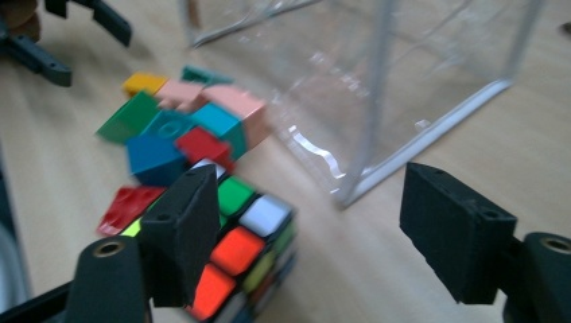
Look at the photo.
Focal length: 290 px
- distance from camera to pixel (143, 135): 8in.
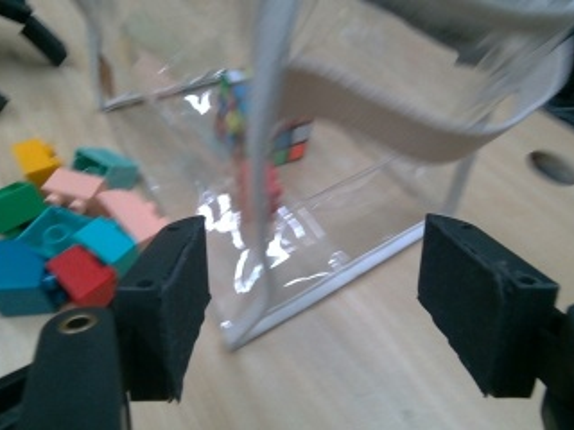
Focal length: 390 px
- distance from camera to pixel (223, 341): 9in.
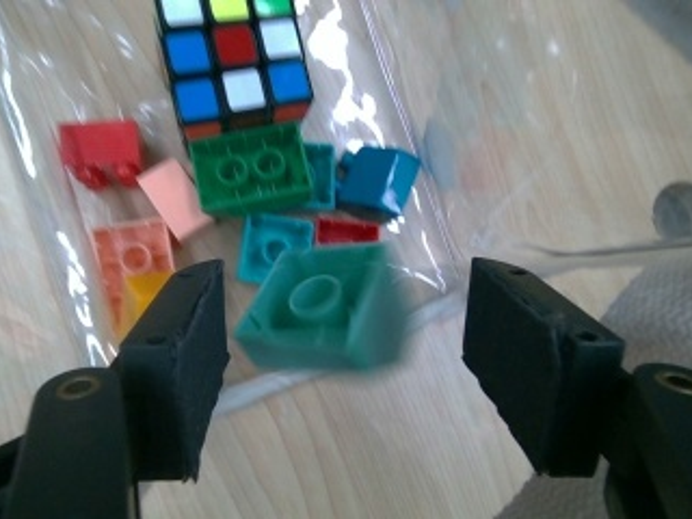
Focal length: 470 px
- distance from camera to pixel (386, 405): 10in.
